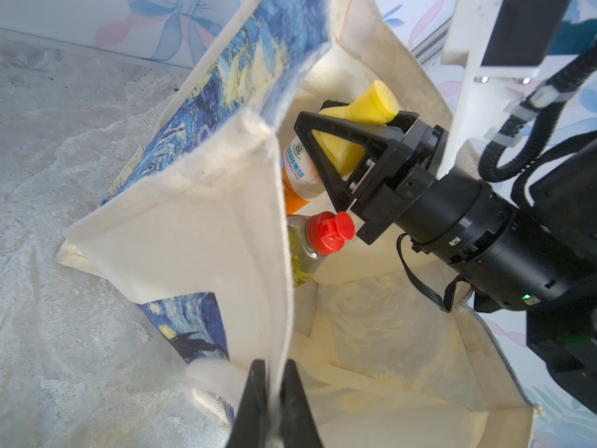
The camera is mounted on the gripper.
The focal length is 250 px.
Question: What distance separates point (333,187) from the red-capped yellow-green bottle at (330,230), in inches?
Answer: Straight line: 1.5 in.

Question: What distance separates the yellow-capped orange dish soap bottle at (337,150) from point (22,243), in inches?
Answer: Straight line: 11.6 in.

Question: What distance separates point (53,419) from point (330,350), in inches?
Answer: Straight line: 12.1 in.

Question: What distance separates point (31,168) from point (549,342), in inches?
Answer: Straight line: 17.9 in.

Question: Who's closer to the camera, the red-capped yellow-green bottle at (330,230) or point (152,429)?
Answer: Should be the red-capped yellow-green bottle at (330,230).

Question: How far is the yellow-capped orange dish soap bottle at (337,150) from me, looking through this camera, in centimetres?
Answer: Depth: 19.9 cm.

